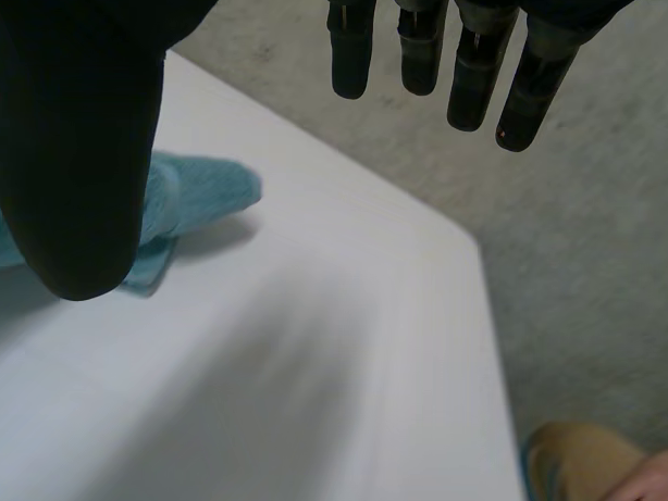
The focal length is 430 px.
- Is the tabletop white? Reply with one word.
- Yes
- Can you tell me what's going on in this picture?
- A black robotic hand hovers over a white table with a blue fabric item on it, above a grey floor, with part of a person visible in the bottom right corner.
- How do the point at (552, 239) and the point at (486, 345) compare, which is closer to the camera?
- The nearer one is the point at (486, 345).
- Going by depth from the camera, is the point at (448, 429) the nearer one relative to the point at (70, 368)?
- no
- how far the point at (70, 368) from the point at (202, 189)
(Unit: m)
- About 0.146 metres.
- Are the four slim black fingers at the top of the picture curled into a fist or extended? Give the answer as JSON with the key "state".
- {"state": "extended"}
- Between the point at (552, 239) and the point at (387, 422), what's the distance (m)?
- Just about 0.520 metres.
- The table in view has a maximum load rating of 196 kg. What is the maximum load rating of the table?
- The table's maximum load rating is 196 kg.
